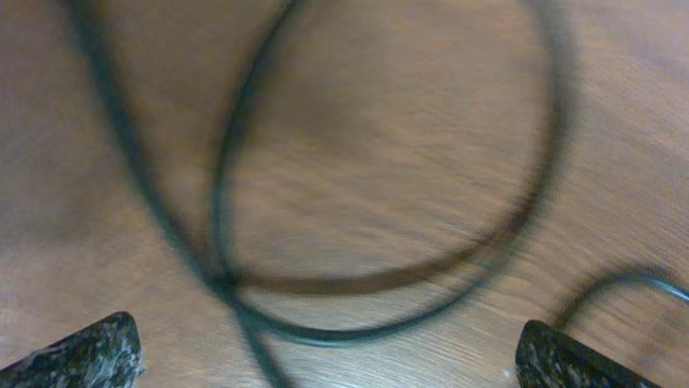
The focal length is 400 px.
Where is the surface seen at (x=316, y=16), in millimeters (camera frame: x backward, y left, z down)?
(-151, 11, -67)

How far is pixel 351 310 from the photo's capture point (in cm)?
15.4

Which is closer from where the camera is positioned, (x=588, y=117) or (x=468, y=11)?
(x=468, y=11)

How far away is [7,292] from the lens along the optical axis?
0.117 meters

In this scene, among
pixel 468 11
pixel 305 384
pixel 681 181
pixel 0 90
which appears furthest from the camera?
pixel 681 181

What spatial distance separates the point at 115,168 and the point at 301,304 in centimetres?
8.0

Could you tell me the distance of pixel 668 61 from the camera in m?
0.217

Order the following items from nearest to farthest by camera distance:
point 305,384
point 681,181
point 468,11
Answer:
point 305,384
point 468,11
point 681,181

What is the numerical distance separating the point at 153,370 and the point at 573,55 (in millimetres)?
226

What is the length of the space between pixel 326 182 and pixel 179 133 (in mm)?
55

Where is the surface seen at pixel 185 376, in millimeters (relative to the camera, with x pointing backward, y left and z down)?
(-133, 54, 63)

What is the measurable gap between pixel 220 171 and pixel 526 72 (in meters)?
0.144

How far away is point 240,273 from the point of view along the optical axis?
5.52 inches

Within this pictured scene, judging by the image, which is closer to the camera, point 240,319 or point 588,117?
point 240,319

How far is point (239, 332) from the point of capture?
14.0 centimetres

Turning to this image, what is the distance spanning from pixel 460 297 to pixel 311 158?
0.088 meters

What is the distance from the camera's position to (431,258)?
16.6cm

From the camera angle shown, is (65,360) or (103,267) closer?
(65,360)

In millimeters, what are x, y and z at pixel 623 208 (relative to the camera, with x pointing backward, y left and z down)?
(-204, -143, 7)

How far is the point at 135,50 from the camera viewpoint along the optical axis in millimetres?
130

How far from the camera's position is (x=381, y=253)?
0.520 feet

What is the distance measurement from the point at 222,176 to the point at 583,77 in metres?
0.178

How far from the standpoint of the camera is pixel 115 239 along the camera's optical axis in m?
0.127
